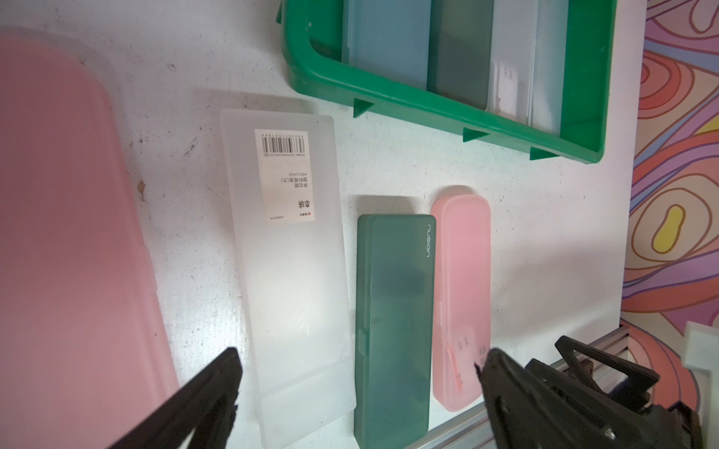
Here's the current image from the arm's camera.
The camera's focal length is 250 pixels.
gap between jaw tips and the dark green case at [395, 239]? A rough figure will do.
roughly 12 cm
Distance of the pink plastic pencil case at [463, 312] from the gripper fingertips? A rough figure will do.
roughly 21 cm
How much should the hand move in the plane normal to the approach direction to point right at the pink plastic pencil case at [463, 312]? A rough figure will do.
right by 11 cm, down by 11 cm
